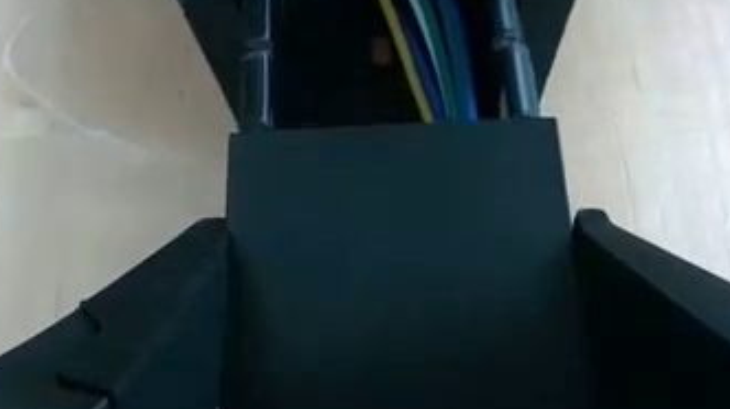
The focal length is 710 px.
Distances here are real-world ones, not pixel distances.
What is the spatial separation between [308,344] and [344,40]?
0.204 feet

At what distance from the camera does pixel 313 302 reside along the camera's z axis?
8.7 centimetres

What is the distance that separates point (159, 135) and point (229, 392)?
104 millimetres

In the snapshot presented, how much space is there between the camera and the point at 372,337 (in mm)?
86

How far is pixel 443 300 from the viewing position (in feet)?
0.287

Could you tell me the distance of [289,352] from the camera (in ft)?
0.281

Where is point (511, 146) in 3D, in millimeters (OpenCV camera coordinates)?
(19, -8, 93)

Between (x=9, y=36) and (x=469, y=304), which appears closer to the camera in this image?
(x=469, y=304)

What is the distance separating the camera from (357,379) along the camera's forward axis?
0.085 metres

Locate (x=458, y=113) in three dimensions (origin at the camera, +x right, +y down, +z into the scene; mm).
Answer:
(15, -15, 114)

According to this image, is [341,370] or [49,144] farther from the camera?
[49,144]

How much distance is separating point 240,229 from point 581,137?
91 millimetres

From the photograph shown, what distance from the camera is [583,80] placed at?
0.158 m

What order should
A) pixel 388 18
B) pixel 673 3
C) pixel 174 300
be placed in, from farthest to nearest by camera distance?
pixel 673 3
pixel 388 18
pixel 174 300

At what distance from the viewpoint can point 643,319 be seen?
8.3 centimetres

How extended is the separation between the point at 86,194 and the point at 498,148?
115mm

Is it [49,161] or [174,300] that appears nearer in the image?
[174,300]

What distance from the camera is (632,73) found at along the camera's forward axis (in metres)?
0.157

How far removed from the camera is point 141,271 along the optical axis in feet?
0.276

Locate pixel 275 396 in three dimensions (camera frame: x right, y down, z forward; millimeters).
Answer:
(-10, 22, 85)

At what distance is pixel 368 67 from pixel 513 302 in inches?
2.17

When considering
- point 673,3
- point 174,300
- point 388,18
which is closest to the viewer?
point 174,300
